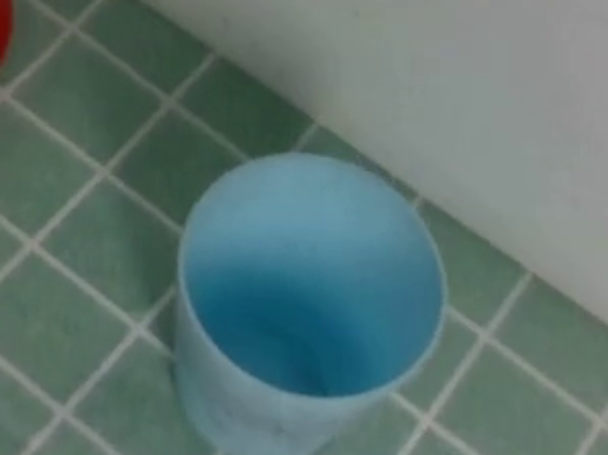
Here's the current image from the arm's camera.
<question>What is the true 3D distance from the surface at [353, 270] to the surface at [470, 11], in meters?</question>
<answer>Somewhere around 0.094 meters.</answer>
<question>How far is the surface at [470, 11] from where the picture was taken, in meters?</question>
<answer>0.412 meters or so.</answer>
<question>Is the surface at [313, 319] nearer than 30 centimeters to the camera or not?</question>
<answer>No.</answer>
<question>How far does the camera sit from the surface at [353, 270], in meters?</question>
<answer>The depth is 0.415 meters.</answer>
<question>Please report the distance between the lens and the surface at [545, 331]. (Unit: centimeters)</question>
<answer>48.8 centimeters, roughly.</answer>
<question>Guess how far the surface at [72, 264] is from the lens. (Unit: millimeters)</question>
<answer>Depth: 452 millimeters.</answer>
